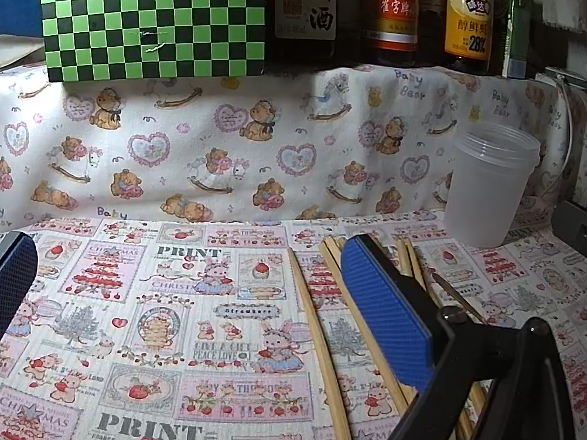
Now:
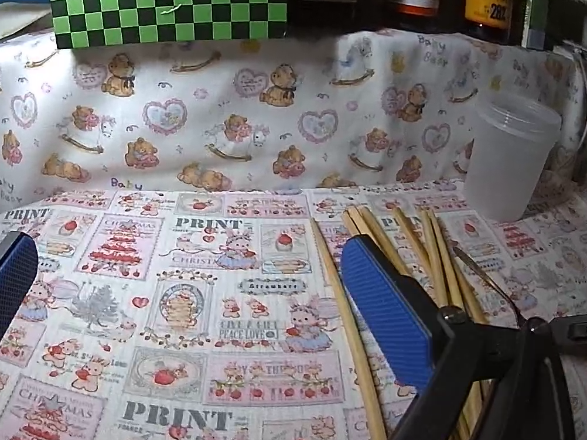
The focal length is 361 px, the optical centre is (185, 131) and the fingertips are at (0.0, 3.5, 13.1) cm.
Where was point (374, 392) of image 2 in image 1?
[344, 412]
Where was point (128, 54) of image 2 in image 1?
[115, 89]
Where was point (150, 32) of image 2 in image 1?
[136, 68]
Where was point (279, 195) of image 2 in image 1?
[259, 226]
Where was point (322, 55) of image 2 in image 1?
[300, 91]
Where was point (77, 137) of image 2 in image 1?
[66, 166]
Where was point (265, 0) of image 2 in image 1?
[244, 39]
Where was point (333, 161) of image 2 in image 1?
[312, 194]
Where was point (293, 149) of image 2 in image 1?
[272, 182]
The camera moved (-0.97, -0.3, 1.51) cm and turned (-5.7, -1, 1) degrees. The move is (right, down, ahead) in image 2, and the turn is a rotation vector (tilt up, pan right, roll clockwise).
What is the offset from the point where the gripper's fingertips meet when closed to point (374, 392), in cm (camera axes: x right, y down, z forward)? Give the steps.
Match in image 1: (344, 412)
Lens distortion: noticeable, but triangulation still works here
Corrected for the turn = (344, 412) rotated by (5.7, 1, -1) degrees = (345, 358)
Disparity in y = 358 - 392 = -34 px
Pixels from centre = 358 - 131 = 227 px
Depth = (focal length * move down - pixels from centre * move ahead) / disparity = (361 * (-0.3) - 227 * 1.51) / (-34) = (-108.3 - 342.77) / (-34) = -451.07 / (-34) = 13.3 cm
Right of the camera ≈ 10.0 cm
Down from the camera ≈ 13.8 cm
From the fingertips = (right, down, depth) - fingertips = (10.0, 13.8, 13.3) - (0.0, 3.5, 13.1) = (10.0, 10.3, 0.2) cm
Would the fingertips close on that exact spot? no
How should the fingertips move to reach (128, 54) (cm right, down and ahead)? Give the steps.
Match in image 1: (115, 89)
Lens distortion: small
Corrected for the turn = (115, 89) rotated by (5.7, 1, -1) degrees = (119, 53)
Disparity in x = 119 - 128 = -9 px, too small to triangulate
Depth by eye ≈ 28.4 cm
Right of the camera ≈ -4.6 cm
Down from the camera ≈ -6.2 cm
From the fingertips = (right, down, depth) - fingertips = (-4.6, -6.2, 28.4) - (0.0, 3.5, 13.1) = (-4.6, -9.7, 15.3) cm
Would the fingertips close on that exact spot? no
